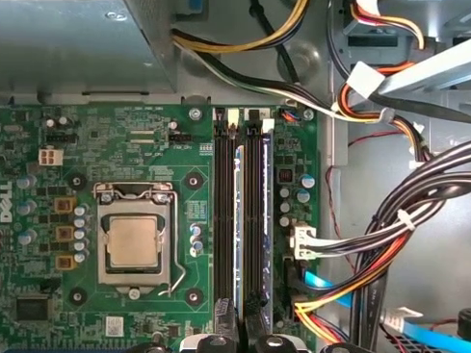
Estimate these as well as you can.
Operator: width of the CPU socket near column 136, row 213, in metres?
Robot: 0.049 m
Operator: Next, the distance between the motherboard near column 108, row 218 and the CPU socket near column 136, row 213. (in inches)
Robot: 0.7 in
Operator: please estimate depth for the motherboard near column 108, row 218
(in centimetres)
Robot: 24.2 cm
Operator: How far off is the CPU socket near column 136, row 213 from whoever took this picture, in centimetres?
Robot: 24.2 cm
